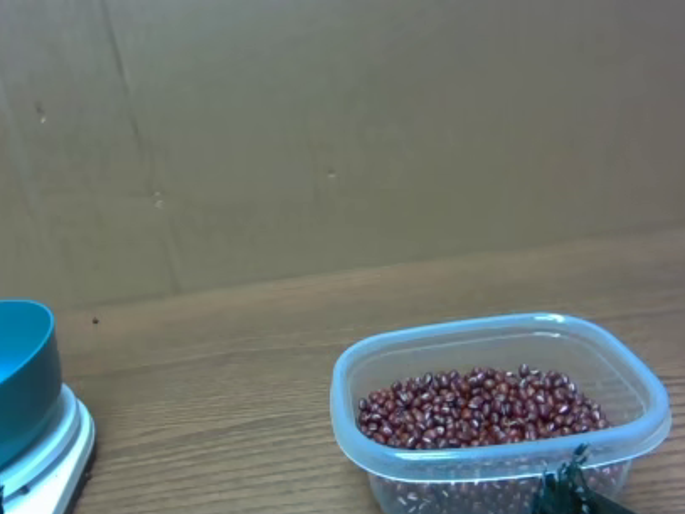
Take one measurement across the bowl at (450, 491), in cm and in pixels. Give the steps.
Actual span ≈ 15.3 cm
Opposite edges: (341, 447), (667, 398)
Span in pixels = √((667 − 341)² + (447 − 398)²) = 330 px
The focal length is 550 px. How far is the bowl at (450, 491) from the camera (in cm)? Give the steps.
Distance = focal length × actual span ÷ span in pixels = 550 × 15.3 ÷ 330 = 25.5 cm
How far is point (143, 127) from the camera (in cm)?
56.8
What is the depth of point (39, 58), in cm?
54.3
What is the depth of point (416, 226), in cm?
59.9
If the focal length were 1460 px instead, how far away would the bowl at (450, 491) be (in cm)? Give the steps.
Distance = focal length × actual span ÷ span in pixels = 1460 × 15.3 ÷ 330 = 67.7 cm
